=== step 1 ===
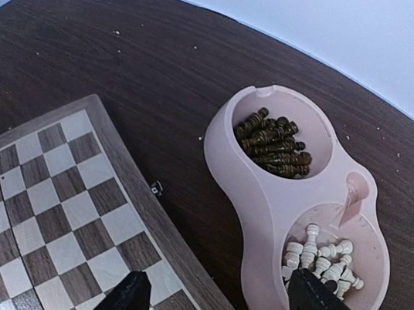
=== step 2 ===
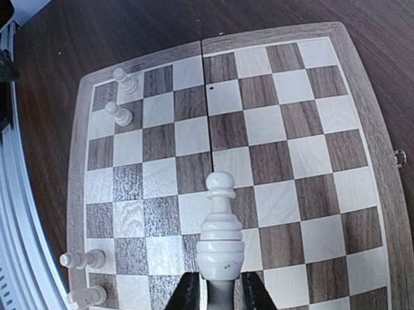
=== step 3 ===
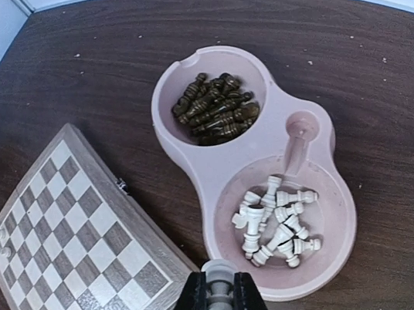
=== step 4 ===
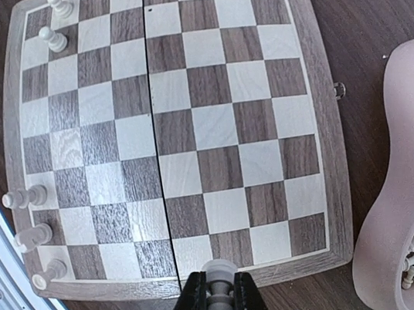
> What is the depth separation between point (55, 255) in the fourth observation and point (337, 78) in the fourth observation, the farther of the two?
About 2.9 centimeters.
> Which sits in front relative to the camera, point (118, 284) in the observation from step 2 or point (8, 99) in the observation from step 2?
Point (118, 284) in the observation from step 2 sits closer.
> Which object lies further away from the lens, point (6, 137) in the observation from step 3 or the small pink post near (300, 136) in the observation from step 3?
Point (6, 137) in the observation from step 3 is deeper.
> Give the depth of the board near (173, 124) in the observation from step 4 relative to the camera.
Approximately 18.5 centimeters.
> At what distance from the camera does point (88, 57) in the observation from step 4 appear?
It's roughly 18.5 centimeters from the lens.
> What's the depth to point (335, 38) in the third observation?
About 32.0 centimeters.
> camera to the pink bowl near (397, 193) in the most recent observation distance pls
Roughly 18.8 centimeters from the viewpoint.
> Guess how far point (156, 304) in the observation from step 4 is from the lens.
The depth is 20.8 centimeters.
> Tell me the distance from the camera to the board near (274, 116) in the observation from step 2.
Approximately 19.8 centimeters.
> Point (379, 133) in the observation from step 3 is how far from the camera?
Looks like 26.5 centimeters.
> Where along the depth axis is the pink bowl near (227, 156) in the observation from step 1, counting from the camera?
Its depth is about 26.1 centimeters.
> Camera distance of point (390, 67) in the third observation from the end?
It's about 21.0 centimeters away.
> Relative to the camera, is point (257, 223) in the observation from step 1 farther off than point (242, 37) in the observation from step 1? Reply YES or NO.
NO.
